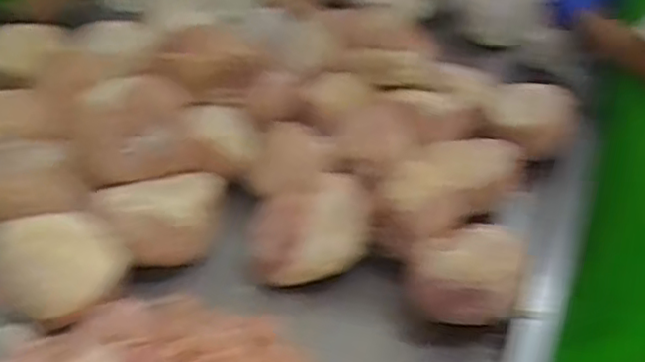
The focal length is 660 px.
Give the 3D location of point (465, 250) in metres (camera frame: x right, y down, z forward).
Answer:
(0.148, 0.072, 0.679)

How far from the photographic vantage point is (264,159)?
100.9 centimetres

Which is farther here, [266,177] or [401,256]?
[266,177]

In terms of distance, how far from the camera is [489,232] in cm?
69.7

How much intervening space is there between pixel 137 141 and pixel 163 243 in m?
0.127

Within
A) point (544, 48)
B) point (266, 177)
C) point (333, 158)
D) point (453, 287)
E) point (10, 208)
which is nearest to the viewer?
point (453, 287)

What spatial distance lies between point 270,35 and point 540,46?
47.3cm

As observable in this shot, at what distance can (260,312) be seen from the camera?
0.753 meters

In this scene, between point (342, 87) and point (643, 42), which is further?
point (342, 87)

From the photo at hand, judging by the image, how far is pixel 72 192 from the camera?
76.9cm

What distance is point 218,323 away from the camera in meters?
0.702

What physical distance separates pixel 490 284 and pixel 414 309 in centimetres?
9.2

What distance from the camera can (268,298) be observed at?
2.491 ft

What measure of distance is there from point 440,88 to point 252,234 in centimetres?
37.4

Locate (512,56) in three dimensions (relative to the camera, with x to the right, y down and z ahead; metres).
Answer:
(0.358, -0.233, 1.232)

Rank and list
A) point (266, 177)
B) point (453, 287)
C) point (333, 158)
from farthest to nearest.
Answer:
point (266, 177) > point (333, 158) > point (453, 287)

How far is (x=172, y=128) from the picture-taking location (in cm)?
81.9

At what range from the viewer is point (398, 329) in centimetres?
72.8

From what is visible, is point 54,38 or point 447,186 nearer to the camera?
point 447,186

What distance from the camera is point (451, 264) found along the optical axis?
2.224 feet

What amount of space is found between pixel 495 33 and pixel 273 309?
0.743 metres

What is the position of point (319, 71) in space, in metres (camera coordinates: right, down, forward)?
(-0.006, -0.182, 1.091)

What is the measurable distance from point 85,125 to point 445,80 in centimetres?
50.3
